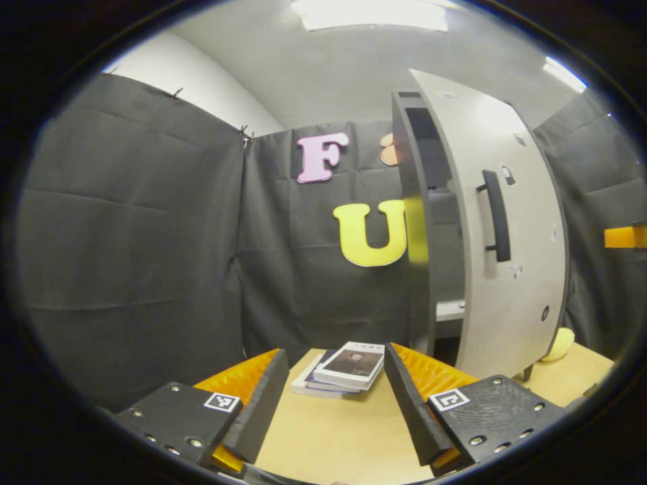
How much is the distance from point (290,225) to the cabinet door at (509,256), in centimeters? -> 93.4 cm
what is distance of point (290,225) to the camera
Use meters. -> 1.065 m
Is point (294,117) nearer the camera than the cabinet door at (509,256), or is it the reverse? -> the cabinet door at (509,256)
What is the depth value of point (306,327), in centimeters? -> 97.6 cm
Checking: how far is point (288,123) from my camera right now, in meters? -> 2.649 m
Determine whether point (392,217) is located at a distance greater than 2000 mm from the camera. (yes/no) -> no
